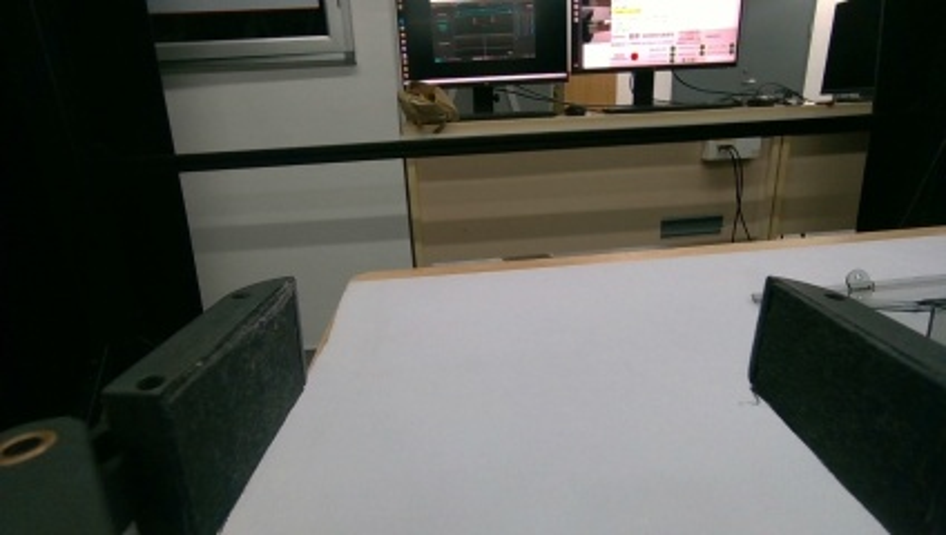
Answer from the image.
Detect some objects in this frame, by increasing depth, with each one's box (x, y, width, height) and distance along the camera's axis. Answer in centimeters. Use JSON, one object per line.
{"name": "black metal bar", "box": [118, 114, 754, 58], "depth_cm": 111.3}
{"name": "brown crumpled bag", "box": [397, 82, 63, 52], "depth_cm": 131.6}
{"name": "black computer monitor", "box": [821, 0, 60, 100], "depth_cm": 136.4}
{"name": "white power outlet", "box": [703, 138, 58, 22], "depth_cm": 142.8}
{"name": "black computer monitor", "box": [397, 0, 174, 114], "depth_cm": 154.1}
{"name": "black computer monitor", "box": [571, 0, 172, 105], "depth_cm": 166.4}

